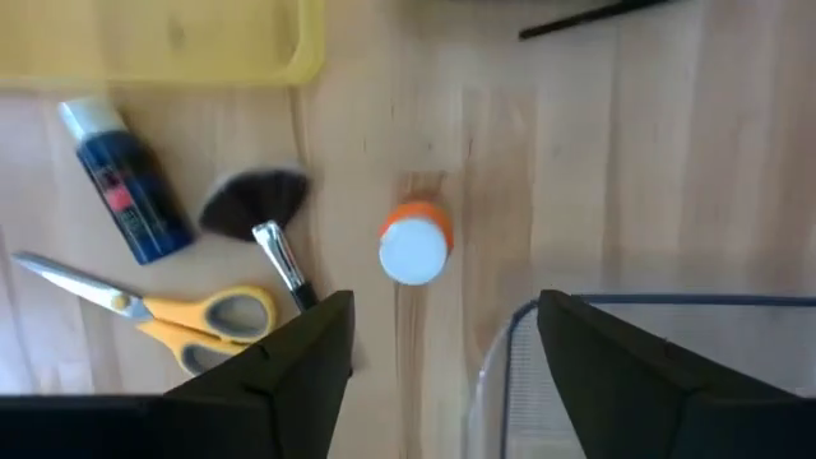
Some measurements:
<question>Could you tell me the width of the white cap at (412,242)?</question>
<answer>Somewhere near 26 mm.</answer>
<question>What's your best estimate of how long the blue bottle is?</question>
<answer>Around 100 mm long.</answer>
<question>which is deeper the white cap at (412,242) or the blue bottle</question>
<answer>The blue bottle is the more distant one.</answer>
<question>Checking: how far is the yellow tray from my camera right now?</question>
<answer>245 mm.</answer>
